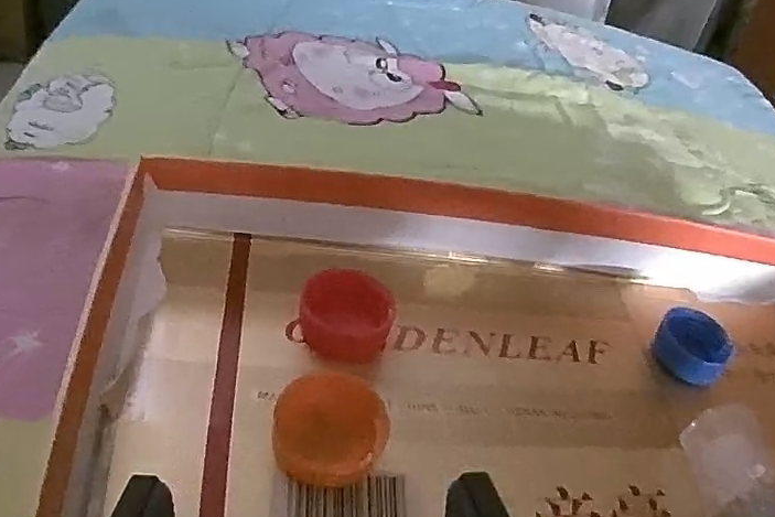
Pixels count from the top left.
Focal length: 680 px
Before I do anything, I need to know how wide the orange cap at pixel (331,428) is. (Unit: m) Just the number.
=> 0.03
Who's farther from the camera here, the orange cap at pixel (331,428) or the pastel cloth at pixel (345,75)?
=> pastel cloth
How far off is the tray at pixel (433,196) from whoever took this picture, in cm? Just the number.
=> 23
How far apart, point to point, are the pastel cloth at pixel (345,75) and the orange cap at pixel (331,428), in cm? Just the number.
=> 23
